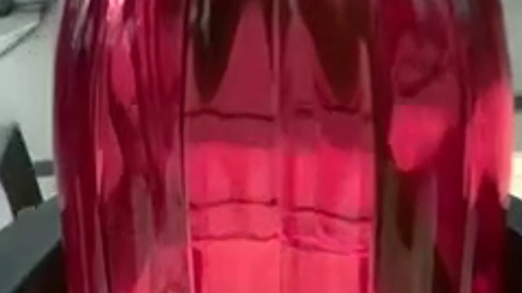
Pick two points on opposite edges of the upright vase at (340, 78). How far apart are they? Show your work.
Physical size ≈ 5.2 cm
Opposite edges: (55, 78), (509, 78)
Size in pixels = 509 − 55 = 454 px
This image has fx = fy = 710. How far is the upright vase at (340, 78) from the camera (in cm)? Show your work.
Depth = focal length × physical size ÷ size in pixels = 710 × 5.2 ÷ 454 = 8.1 cm
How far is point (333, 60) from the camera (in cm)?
7.5
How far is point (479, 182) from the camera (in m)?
0.080
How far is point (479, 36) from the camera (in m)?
0.076
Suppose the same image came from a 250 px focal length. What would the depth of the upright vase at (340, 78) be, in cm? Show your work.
Depth = focal length × physical size ÷ size in pixels = 250 × 5.2 ÷ 454 = 2.9 cm
